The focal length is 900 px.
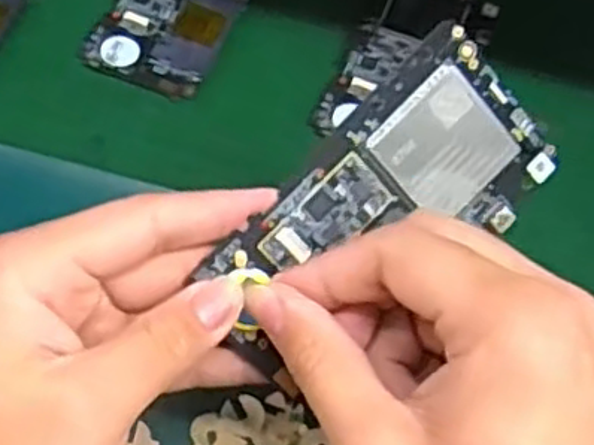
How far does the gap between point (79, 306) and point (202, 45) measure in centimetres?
22.4

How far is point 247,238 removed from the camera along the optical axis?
0.294 m

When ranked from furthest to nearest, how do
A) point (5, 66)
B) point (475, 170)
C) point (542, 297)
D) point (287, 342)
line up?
point (5, 66)
point (475, 170)
point (287, 342)
point (542, 297)

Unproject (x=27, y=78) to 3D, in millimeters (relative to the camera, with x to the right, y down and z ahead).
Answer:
(-136, -73, 443)

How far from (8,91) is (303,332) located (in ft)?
0.787

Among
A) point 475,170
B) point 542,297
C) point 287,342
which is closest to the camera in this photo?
point 542,297

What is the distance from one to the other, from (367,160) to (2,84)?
223 millimetres

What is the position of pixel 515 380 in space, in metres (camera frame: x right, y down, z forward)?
(0.053, 0.039, 0.230)

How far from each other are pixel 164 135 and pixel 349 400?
0.749 feet

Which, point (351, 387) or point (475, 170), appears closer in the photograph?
point (351, 387)

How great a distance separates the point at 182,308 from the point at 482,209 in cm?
11.1

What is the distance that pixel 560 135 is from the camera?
473mm

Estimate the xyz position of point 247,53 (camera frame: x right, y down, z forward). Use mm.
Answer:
(-27, -88, 475)

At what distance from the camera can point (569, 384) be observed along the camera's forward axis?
0.759 ft

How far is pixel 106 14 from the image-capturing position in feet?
1.544

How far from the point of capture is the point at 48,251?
0.254m

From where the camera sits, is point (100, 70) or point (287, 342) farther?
point (100, 70)

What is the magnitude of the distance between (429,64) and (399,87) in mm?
12

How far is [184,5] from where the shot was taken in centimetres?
47.6

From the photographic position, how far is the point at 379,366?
0.953 feet

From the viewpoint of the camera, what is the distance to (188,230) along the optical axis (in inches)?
11.02

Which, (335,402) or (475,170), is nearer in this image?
(335,402)

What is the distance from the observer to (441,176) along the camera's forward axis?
12.29 inches
